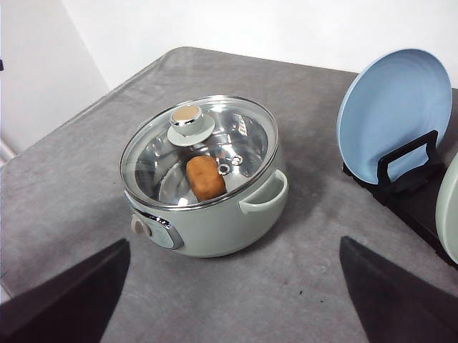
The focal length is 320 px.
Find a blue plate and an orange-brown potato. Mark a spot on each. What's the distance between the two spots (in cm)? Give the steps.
Blue plate: pixel (397, 110), depth ≈ 49.5 cm
Orange-brown potato: pixel (205, 178), depth ≈ 48.4 cm
Gap in the image plane ≈ 30.9 cm
Depth gap = 49.5 − 48.4 = 1.1 cm
Total distance = √(gap in the image plane² + depth gap²) = √(30.9² + 1.1²) = 30.9 cm
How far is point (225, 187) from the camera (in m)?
0.499
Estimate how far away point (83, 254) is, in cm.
55.5
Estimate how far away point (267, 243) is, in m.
0.494
